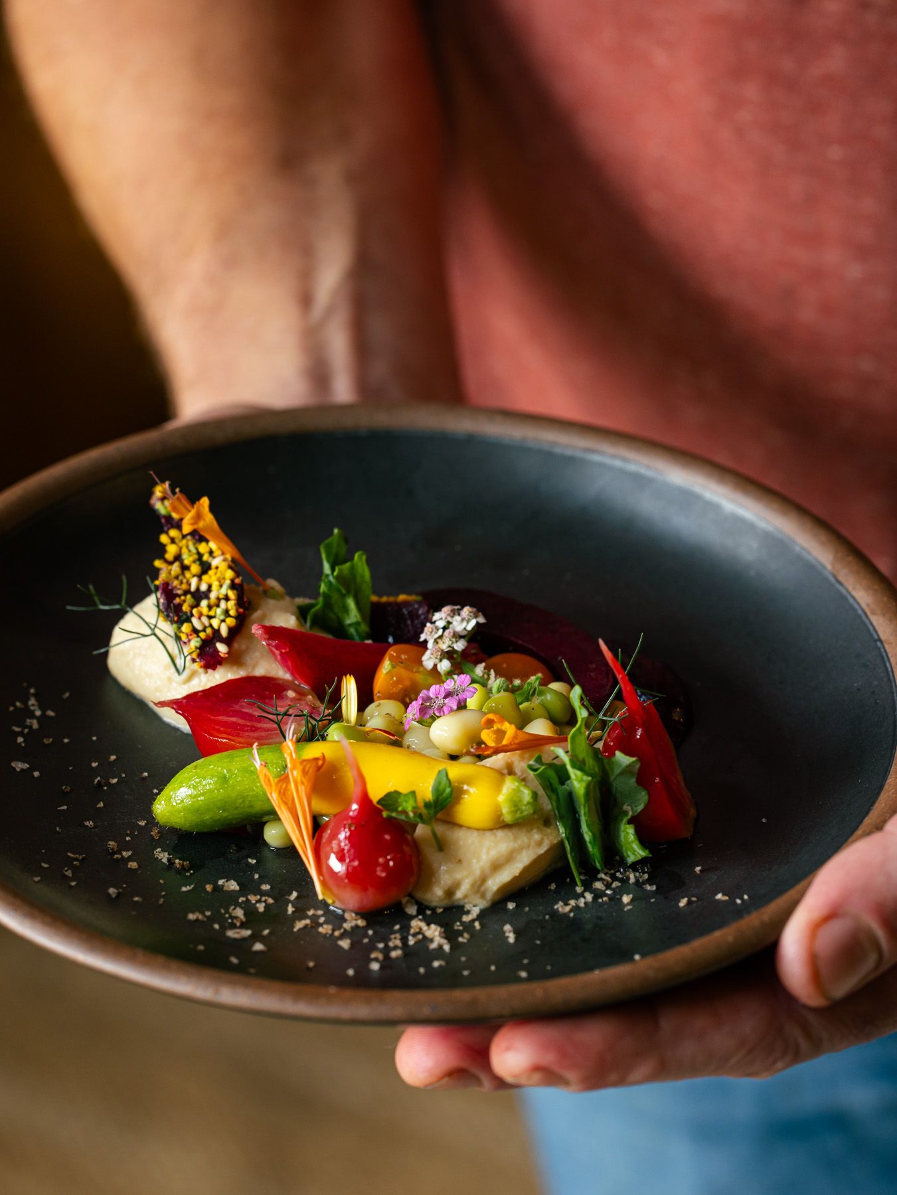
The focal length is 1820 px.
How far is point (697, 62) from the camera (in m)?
0.68
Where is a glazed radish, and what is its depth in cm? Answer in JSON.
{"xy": [366, 852], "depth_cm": 46.0}
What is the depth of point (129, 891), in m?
0.47
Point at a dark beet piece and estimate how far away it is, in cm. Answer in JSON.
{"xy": [569, 649], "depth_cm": 53.9}
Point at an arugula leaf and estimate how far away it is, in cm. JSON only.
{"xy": [593, 796], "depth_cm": 47.3}
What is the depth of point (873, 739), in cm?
50.0
